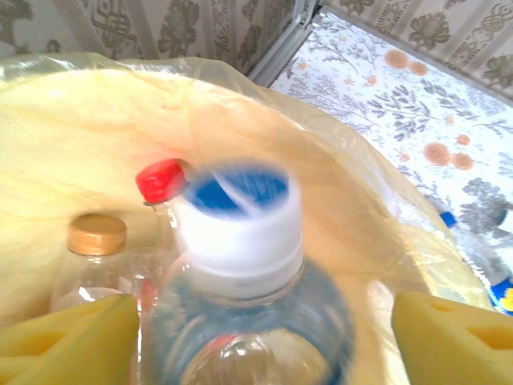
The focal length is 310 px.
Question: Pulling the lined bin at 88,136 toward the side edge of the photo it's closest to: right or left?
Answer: left

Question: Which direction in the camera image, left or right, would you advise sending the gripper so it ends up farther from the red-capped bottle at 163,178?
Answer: right

